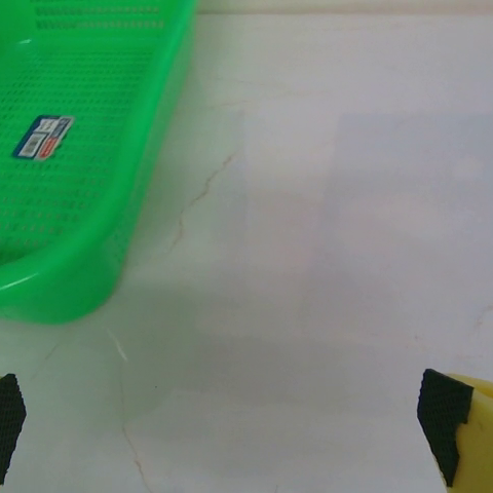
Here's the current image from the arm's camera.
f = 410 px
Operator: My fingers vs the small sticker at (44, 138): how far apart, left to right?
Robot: It's 14.1 centimetres left.
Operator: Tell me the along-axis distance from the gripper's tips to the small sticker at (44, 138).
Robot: 26.7 centimetres.
